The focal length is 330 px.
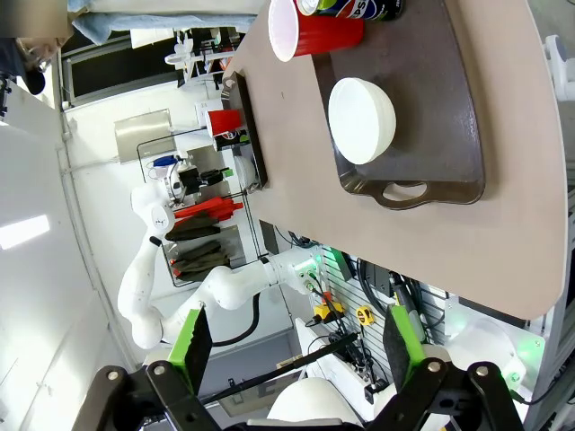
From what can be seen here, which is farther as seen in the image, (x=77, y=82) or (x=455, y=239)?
(x=77, y=82)

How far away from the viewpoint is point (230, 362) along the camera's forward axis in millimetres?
4651

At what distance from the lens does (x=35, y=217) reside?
9.299ft

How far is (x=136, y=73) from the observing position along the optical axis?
13.129ft

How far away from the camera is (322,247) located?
1115 millimetres

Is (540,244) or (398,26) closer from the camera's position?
(540,244)

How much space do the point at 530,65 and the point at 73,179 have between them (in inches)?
197.92

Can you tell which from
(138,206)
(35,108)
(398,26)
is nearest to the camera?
(398,26)

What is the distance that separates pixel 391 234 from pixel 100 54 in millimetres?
5048

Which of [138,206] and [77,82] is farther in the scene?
[77,82]

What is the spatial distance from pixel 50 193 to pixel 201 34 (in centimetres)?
263.4

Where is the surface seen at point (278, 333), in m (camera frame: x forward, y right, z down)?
(4.821, -0.214, 1.702)

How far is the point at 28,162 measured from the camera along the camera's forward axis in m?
2.802

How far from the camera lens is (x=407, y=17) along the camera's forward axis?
0.310 m

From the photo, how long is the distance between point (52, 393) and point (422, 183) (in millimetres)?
3557

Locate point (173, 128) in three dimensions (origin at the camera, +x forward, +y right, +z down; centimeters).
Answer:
(436.2, -170.2, -135.6)

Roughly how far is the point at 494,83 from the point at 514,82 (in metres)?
0.023

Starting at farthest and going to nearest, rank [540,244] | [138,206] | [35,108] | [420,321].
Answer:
[35,108], [138,206], [420,321], [540,244]

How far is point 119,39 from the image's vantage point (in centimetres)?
380.2

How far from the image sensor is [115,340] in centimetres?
421.4

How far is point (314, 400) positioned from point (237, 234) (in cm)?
419.4

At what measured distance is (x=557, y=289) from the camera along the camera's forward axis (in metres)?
0.237

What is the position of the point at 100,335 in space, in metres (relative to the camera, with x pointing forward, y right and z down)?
(3.751, -2.627, 1.541)
